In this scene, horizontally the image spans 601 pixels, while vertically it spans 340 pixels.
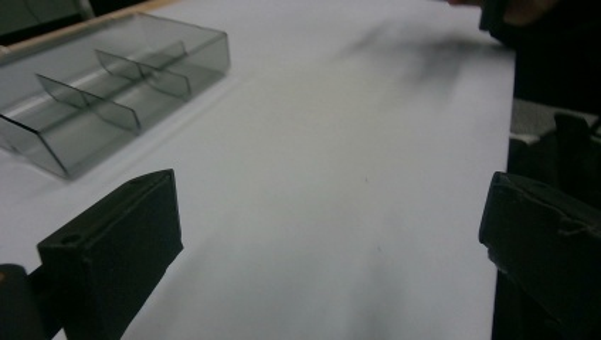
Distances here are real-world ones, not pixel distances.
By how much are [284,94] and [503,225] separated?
251 millimetres

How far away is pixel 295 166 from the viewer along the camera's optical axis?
23.2cm

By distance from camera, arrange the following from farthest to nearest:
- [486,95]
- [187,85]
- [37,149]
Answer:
[486,95] → [187,85] → [37,149]

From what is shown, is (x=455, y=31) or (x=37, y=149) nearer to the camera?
(x=37, y=149)

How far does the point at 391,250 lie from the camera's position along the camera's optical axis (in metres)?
0.184

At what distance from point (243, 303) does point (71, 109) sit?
0.771 ft

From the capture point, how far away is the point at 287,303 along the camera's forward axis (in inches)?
6.29

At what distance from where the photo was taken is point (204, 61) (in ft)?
0.922

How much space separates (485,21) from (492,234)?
38.6cm

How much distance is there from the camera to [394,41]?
0.401 metres

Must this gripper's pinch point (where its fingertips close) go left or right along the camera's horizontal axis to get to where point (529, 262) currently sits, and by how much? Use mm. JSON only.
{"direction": "right", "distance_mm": 45}

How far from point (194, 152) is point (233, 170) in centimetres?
3.8

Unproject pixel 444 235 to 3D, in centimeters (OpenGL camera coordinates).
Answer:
(9.0, -4.1, -19.1)

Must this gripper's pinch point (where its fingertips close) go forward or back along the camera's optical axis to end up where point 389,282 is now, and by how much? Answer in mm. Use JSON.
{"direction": "forward", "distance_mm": 56}

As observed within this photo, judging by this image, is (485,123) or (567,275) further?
(485,123)

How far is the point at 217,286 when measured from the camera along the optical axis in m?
0.165

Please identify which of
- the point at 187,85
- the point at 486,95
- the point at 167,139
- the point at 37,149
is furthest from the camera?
the point at 486,95

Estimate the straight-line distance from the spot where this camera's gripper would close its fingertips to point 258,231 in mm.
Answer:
90

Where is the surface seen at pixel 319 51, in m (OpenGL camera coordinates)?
(0.023, 0.145, -0.376)

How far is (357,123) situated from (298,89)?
7.7 centimetres

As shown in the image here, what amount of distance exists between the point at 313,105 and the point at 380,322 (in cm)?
19.7

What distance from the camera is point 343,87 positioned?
31.7cm

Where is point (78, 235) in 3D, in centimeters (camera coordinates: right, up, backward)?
(-4.3, -1.3, -5.8)

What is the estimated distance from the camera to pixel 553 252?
66mm

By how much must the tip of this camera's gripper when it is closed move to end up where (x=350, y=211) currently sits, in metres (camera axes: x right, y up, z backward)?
(0.023, -0.020, -0.090)

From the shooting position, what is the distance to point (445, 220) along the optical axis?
0.657 feet

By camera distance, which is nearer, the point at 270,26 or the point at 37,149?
the point at 37,149
